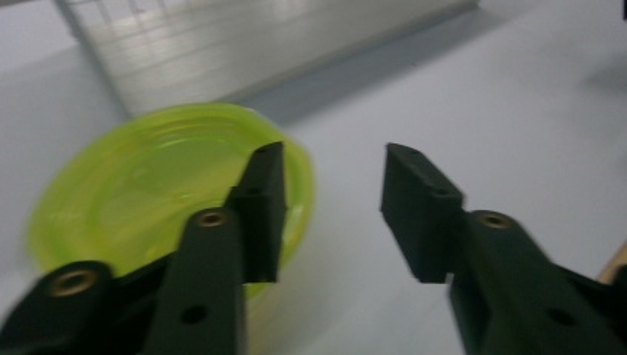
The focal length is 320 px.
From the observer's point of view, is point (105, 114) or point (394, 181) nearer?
point (394, 181)

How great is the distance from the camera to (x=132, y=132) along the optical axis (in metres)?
0.150

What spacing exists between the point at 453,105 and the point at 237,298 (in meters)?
0.259

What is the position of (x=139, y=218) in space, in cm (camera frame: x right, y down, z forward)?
(-8.0, 1.9, 14.7)

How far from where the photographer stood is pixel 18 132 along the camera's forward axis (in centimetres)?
22.3

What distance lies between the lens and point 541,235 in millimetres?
196

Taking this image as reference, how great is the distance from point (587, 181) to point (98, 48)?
39.0 cm

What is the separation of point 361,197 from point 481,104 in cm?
14.7

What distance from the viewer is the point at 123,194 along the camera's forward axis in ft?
0.487

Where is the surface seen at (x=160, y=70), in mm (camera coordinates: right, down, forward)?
(-120, -84, 250)

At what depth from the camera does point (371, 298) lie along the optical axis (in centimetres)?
16.8

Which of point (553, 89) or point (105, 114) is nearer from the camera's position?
point (105, 114)

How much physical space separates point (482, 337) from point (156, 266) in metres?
0.070

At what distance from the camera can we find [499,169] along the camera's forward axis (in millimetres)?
227

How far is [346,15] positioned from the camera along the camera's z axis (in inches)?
12.34

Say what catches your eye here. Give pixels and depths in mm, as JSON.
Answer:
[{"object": "lime-green bowl", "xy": [139, 200], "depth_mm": 151}]

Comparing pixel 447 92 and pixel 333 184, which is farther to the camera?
pixel 447 92

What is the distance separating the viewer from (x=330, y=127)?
24.2 cm
